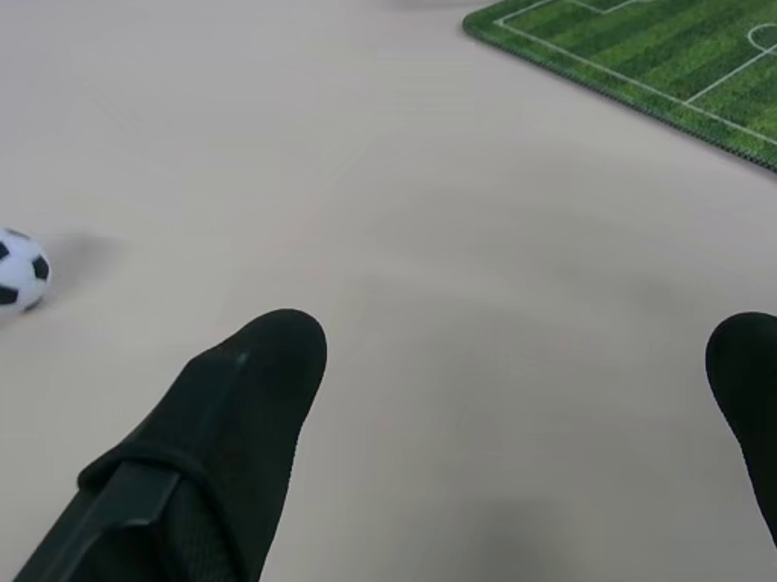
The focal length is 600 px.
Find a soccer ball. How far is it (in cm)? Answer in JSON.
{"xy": [20, 271], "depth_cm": 14.9}
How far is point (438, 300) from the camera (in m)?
0.152
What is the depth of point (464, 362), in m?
0.138
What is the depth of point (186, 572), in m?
0.061
